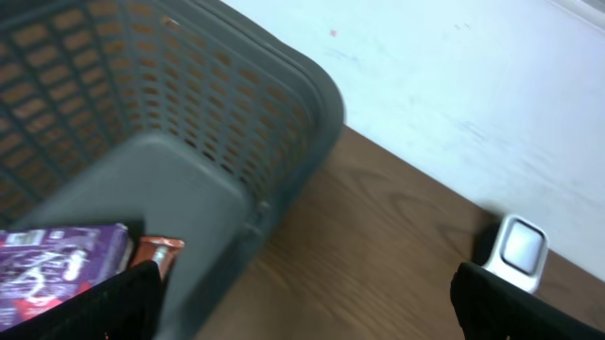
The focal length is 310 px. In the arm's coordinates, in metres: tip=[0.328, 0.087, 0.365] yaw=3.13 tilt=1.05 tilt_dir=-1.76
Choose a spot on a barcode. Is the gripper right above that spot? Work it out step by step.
Barcode: at (20, 239)
Where the gripper would land: below the image
Gap right in the image ≈ -0.226 m
Gap up in the image ≈ 0.086 m
Image right, in the arm's axes = (cos(yaw), sin(yaw)) = (cos(3.13), sin(3.13)) = (-1.000, 0.012)
Image up, in the arm's axes = (-sin(yaw), cos(yaw)) = (-0.012, -1.000)
Move = gap right × image right + gap up × image up = -0.226 × (-1.000, 0.012) + 0.086 × (-0.012, -1.000) = (0.225, -0.089) m
Target = tip + move = (0.328, 0.087) + (0.225, -0.089) = (0.553, -0.002) m
Length of the move = √(0.225² + (-0.089)²) = 0.242 m
Lined up (within 0.02 m)? 0.242 ≥ 0.02, so no
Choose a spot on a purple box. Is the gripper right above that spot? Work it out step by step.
Purple box: at (58, 260)
Where the gripper would land: below the image
Gap right in the image ≈ -0.178 m
Gap up in the image ≈ 0.065 m
Image right, in the arm's axes = (cos(yaw), sin(yaw)) = (cos(3.13), sin(3.13)) = (-1.000, 0.012)
Image up, in the arm's axes = (-sin(yaw), cos(yaw)) = (-0.012, -1.000)
Move = gap right × image right + gap up × image up = -0.178 × (-1.000, 0.012) + 0.065 × (-0.012, -1.000) = (0.177, -0.067) m
Target = tip + move = (0.328, 0.087) + (0.177, -0.067) = (0.505, 0.020) m
Length of the move = √(0.177² + (-0.067)²) = 0.189 m
Lined up (within 0.02 m)? 0.189 ≥ 0.02, so no
